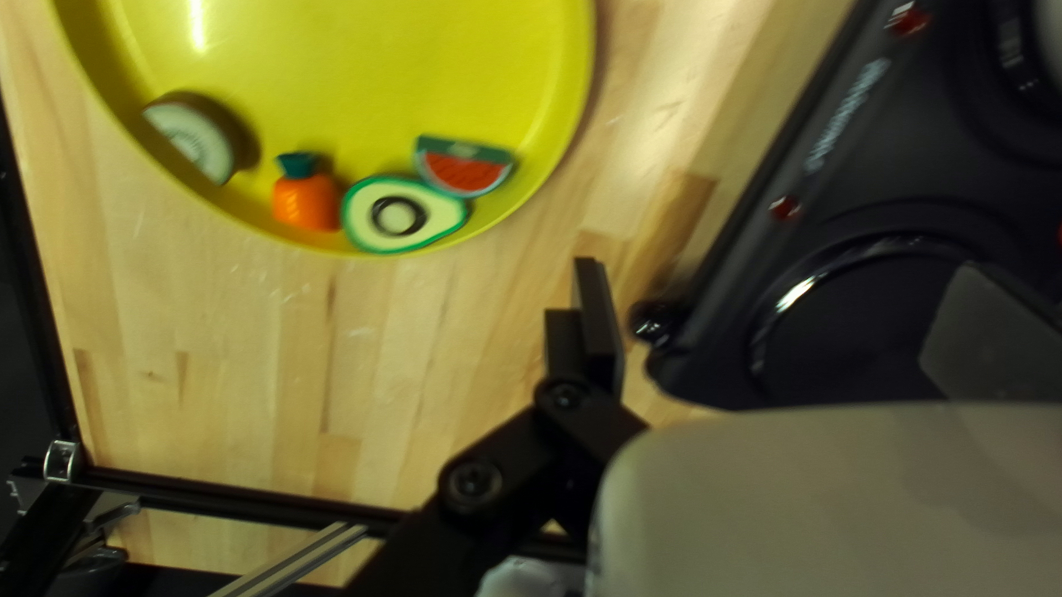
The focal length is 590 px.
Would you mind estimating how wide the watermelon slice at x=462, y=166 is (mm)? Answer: about 30 millimetres
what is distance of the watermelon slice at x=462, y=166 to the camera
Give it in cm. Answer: about 31.7 centimetres
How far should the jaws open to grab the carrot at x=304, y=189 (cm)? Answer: about 3.3 centimetres
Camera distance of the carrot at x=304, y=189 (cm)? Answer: about 31.7 centimetres
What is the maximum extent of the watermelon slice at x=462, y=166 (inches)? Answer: about 2.0 inches
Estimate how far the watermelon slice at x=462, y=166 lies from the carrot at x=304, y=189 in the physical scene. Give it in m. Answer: about 0.086 metres
